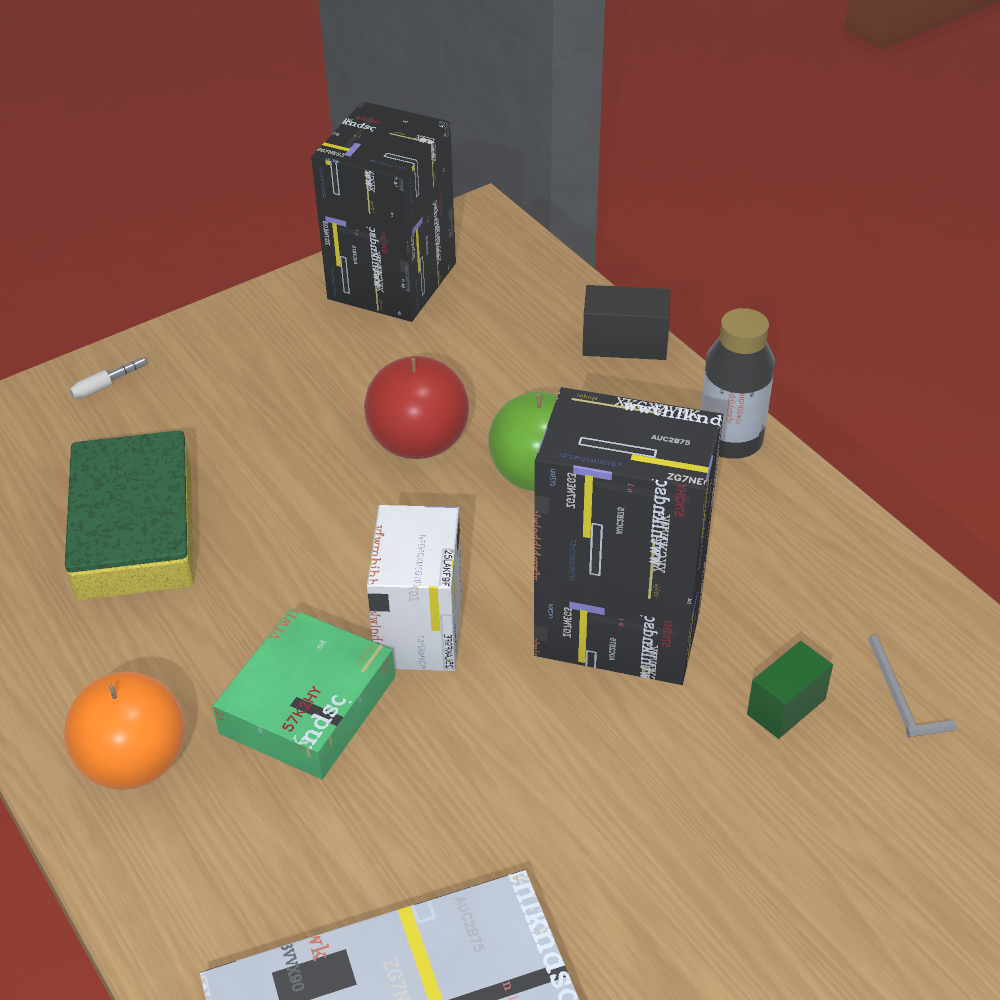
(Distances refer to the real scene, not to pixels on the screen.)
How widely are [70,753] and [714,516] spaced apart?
0.427m

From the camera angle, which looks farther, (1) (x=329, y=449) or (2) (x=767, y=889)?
(1) (x=329, y=449)

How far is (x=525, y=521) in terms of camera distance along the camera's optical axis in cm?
101.9

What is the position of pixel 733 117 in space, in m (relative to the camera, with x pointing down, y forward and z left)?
(-0.736, 3.030, -0.449)

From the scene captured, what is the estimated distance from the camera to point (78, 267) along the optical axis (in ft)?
8.930

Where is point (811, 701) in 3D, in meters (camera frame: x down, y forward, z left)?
(0.115, 0.900, -0.178)

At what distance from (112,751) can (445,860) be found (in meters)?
0.187

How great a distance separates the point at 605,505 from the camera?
835 millimetres

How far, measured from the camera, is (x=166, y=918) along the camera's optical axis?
32.35 inches

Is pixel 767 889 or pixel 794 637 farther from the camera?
pixel 794 637

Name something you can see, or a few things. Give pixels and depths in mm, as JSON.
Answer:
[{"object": "box", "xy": [622, 532], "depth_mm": 846}]

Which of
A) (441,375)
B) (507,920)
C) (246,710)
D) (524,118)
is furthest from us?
(524,118)

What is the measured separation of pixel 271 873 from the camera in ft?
2.755

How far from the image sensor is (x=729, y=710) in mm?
911

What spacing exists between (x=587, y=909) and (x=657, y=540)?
0.197 m

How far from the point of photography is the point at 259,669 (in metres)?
0.901

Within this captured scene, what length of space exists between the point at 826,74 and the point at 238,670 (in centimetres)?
252.7

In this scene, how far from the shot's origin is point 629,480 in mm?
817
